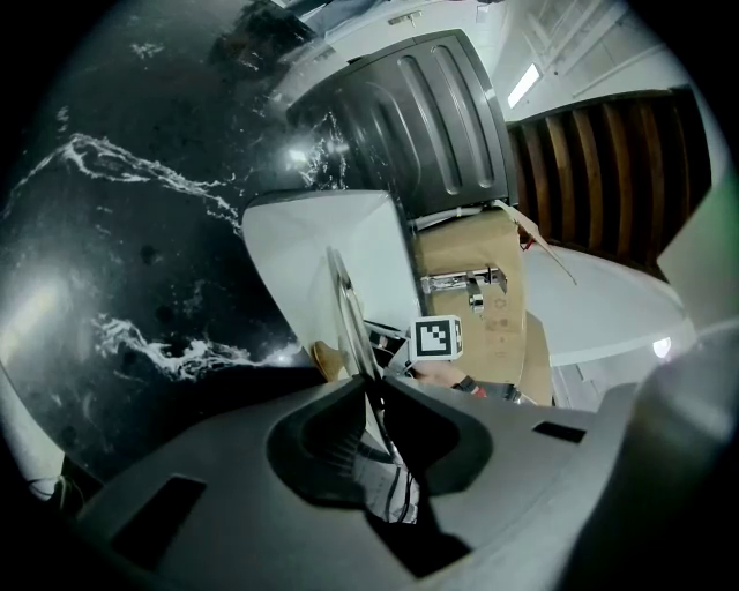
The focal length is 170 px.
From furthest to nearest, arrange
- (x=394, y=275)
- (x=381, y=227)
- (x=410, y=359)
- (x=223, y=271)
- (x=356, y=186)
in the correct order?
(x=394, y=275)
(x=381, y=227)
(x=410, y=359)
(x=356, y=186)
(x=223, y=271)

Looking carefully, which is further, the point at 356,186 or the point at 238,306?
the point at 356,186

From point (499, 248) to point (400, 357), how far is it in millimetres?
342

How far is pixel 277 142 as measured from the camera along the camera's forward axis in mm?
69

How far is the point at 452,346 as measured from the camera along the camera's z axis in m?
0.23

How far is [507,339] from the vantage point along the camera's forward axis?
41.5cm

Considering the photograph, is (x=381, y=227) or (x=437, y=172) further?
(x=437, y=172)

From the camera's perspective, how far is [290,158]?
7.7 cm

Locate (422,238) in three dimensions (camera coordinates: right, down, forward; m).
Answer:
(0.160, -0.171, 0.510)

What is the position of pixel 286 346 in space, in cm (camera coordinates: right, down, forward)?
(-3.6, 2.3, 7.0)

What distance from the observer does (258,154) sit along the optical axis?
6.0cm

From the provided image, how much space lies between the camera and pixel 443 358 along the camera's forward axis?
230 millimetres

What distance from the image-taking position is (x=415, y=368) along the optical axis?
0.25m

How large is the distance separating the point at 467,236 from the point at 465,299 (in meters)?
0.17

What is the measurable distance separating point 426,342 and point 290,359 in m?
0.21

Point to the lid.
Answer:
[343,304]

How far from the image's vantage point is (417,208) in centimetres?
49.6

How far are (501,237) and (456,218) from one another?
0.629 ft
